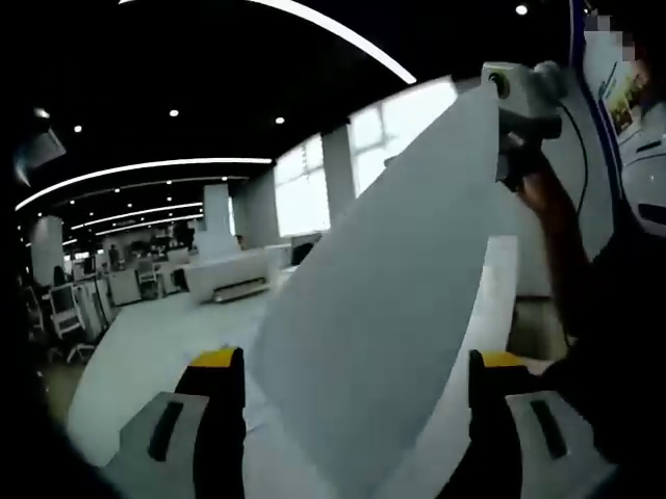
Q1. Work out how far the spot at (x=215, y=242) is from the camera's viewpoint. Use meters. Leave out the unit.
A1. 0.96

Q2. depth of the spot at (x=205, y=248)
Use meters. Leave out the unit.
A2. 0.92

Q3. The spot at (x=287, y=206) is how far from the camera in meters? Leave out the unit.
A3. 4.43

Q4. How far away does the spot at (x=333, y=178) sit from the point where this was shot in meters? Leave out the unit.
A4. 3.42

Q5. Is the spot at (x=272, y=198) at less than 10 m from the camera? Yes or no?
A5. yes

